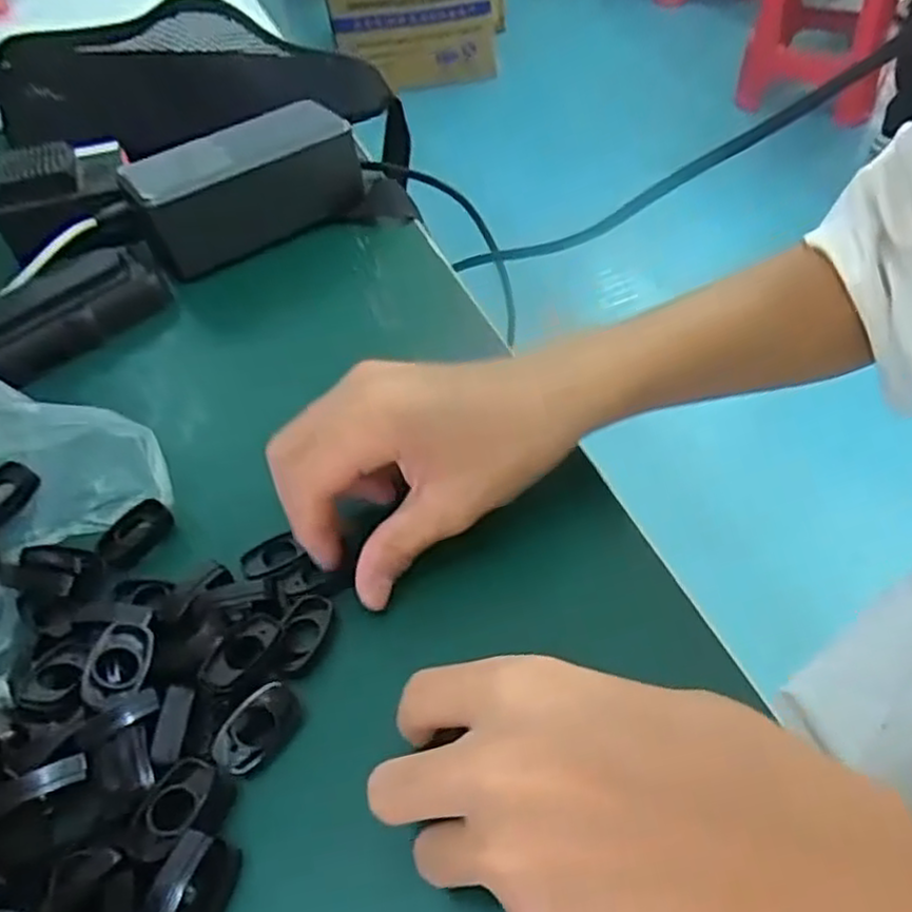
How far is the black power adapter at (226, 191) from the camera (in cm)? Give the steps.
Endpoints: (144, 229), (357, 145)
Physical span ≈ 13.3 cm
Span in the image = √((357 - 144)² + (229 - 145)²) = 229 px
Focal length ≈ 740 px
Distance from the camera = focal length × physical span / span in the image = 740 × 13.3 / 229 = 43.0 cm
